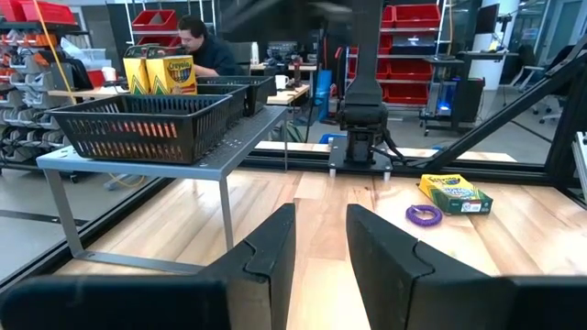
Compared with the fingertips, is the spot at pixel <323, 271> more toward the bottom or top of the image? bottom
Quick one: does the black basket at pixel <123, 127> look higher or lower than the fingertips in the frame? higher
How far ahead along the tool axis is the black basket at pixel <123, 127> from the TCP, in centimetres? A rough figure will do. approximately 18 cm
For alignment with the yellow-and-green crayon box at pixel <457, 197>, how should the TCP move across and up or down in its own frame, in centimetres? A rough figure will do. right by 24 cm, down by 14 cm
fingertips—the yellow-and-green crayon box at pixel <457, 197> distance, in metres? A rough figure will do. approximately 0.42 m
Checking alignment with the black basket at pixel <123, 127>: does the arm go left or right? left
